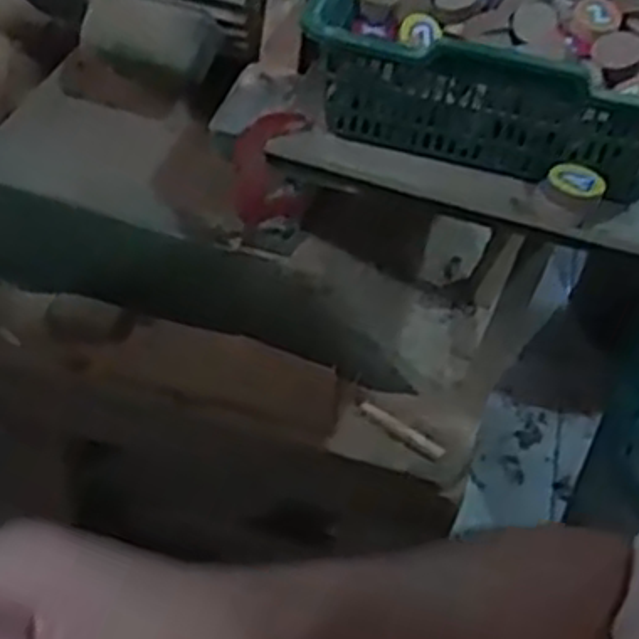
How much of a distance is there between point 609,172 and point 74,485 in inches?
23.41

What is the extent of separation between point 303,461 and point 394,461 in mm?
74

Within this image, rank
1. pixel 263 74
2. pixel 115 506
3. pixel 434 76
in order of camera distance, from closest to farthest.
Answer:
1. pixel 434 76
2. pixel 263 74
3. pixel 115 506

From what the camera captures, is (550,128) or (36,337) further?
(36,337)

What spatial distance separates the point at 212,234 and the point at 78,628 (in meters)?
0.53

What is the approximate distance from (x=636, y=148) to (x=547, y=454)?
774 mm

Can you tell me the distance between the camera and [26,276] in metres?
0.88

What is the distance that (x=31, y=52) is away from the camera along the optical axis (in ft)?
5.38

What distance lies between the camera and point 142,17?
761 millimetres

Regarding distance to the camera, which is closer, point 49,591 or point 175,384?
point 49,591

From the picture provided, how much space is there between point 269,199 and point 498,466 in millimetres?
714

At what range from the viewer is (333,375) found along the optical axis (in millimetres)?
839

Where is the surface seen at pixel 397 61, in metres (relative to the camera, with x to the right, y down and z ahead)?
(0.043, -0.142, 0.553)

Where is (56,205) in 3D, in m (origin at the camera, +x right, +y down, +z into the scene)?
(-0.212, -0.091, 0.802)

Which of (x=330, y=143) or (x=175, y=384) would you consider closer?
(x=330, y=143)

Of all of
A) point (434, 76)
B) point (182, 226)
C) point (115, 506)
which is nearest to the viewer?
point (434, 76)

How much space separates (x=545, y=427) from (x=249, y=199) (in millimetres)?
773

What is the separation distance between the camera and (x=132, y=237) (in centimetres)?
81.2

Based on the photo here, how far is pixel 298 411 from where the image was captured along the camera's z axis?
811 mm

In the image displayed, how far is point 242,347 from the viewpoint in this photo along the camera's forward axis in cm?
85.1

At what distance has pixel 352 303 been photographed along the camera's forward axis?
797 mm

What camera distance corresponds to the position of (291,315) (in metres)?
0.81

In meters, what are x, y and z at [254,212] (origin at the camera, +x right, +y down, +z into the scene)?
(-0.042, -0.068, 0.642)
